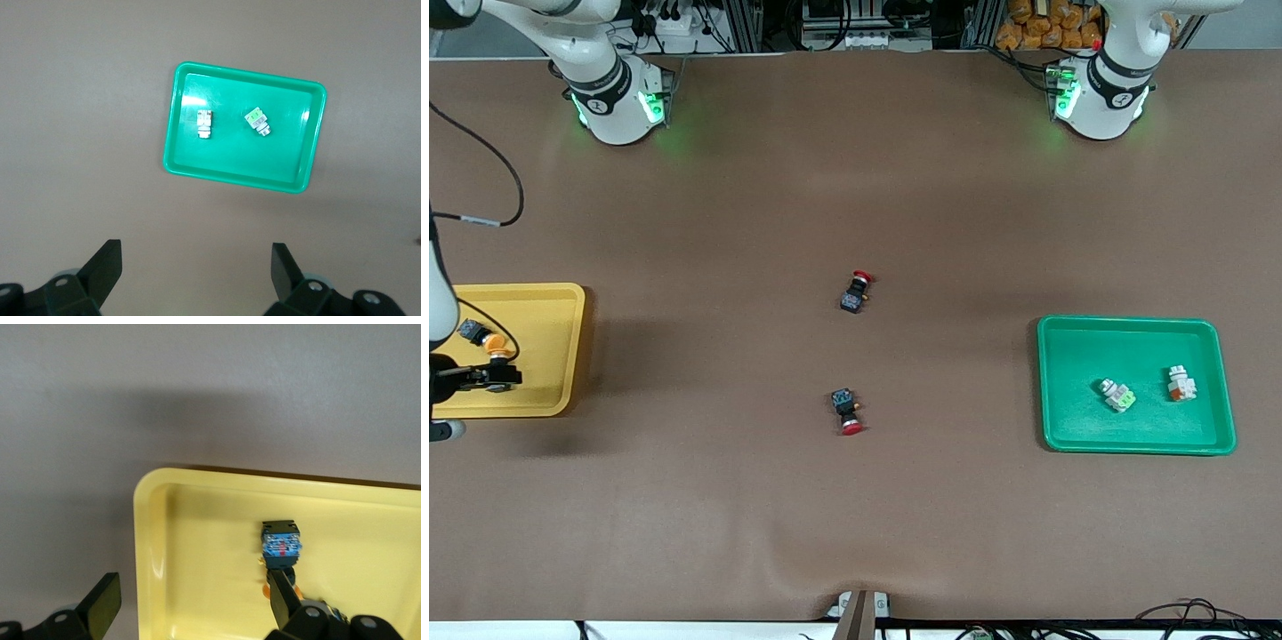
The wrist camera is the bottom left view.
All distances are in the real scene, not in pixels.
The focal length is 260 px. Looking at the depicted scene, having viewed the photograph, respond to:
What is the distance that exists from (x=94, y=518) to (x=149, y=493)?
0.09 metres

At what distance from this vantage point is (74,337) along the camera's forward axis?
0.751ft

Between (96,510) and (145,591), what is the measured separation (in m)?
0.10

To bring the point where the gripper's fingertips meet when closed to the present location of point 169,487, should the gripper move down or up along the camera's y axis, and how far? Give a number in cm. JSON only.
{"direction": "up", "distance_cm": 5.6}

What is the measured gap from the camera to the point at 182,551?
287 mm

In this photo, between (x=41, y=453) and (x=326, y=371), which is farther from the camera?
(x=41, y=453)

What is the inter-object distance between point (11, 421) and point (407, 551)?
0.43m

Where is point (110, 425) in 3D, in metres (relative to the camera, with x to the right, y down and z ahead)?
(-0.100, -0.057, 0.250)

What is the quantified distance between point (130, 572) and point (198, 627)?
0.11 meters

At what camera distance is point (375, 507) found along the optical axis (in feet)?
0.81

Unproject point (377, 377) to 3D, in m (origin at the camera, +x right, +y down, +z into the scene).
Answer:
(0.140, -0.089, 0.214)

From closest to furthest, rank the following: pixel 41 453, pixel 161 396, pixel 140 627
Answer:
pixel 161 396 < pixel 41 453 < pixel 140 627

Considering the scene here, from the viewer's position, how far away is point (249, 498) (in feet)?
0.85

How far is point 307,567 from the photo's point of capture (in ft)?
0.91

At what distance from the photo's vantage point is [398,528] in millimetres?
251

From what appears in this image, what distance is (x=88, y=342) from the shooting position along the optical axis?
9.03 inches

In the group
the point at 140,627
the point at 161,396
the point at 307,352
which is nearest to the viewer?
the point at 307,352

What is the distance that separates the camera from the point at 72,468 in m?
0.27

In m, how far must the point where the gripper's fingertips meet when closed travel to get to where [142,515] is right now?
0.11

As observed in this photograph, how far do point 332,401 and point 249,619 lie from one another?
25.9cm

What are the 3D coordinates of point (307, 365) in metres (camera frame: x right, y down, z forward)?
(0.082, -0.101, 0.217)

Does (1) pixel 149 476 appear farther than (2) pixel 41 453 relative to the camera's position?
No

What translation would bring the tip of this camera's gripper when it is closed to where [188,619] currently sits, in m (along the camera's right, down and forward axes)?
(-0.020, 0.112, 0.153)

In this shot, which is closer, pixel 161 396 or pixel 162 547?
pixel 161 396

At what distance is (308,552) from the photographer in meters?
0.27

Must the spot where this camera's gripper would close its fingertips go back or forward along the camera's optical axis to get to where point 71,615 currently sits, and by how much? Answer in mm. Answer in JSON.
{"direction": "back", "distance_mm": 59}

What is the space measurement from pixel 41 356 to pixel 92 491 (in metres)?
0.14
